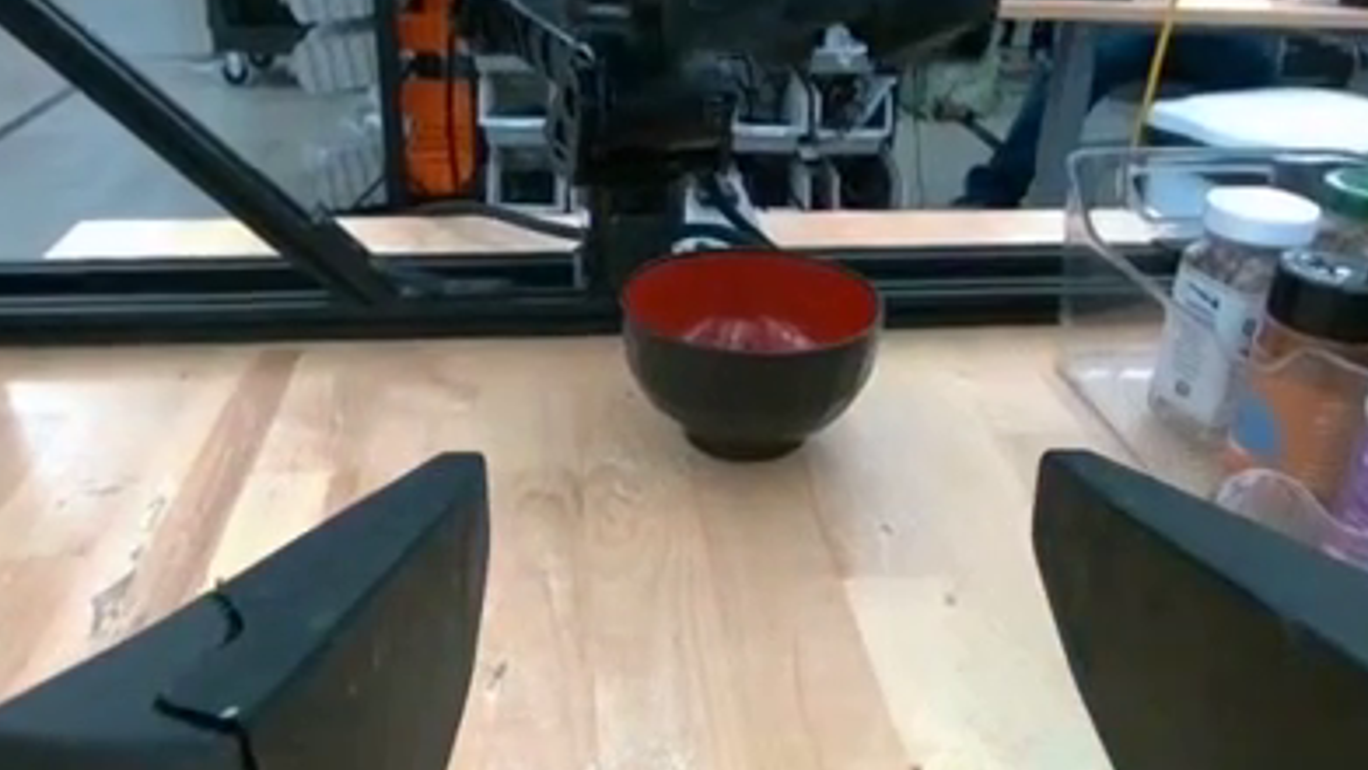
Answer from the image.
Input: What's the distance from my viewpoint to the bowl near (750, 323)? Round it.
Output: It's about 53 centimetres away.
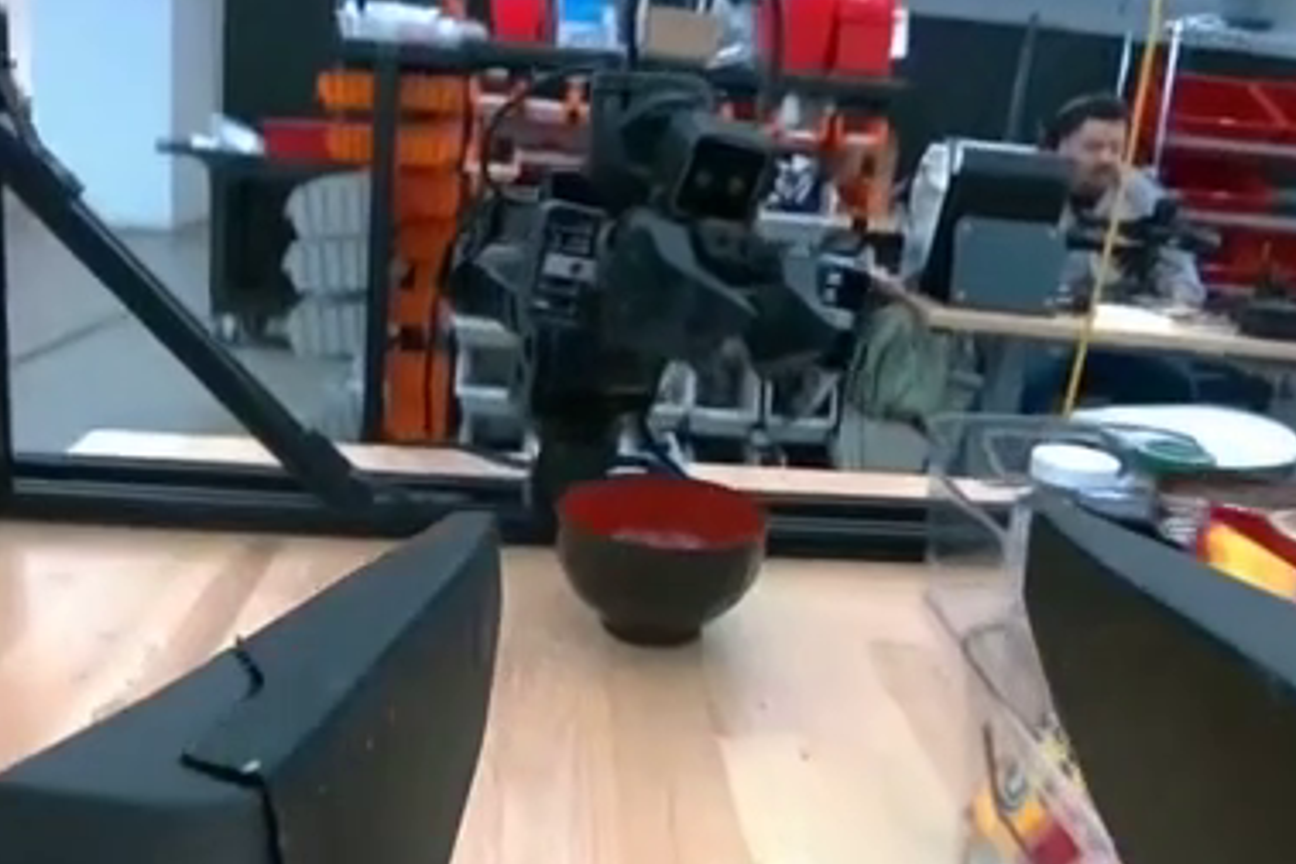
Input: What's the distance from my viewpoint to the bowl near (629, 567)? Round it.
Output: It's about 55 centimetres away.
